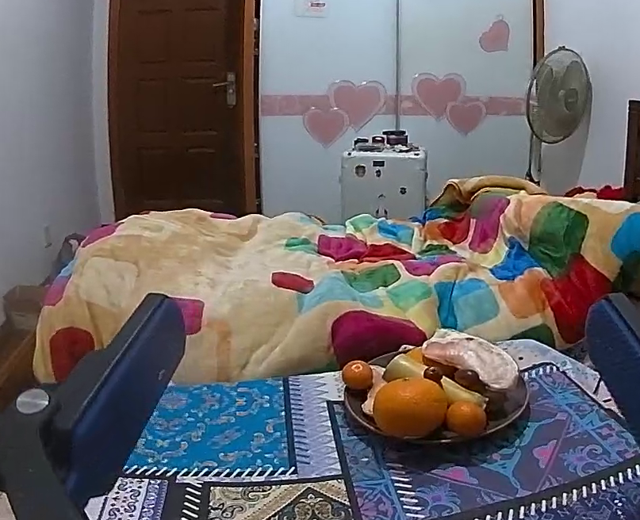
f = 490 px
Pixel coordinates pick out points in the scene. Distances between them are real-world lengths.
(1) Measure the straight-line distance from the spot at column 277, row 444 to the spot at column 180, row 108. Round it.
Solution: Around 2.6 m, point to point.
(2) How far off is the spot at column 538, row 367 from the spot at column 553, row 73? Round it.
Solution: Estimated: 1.7 m.
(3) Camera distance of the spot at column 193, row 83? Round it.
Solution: Roughly 2.7 m.
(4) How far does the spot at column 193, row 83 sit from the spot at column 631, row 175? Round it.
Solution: About 2.4 m apart.
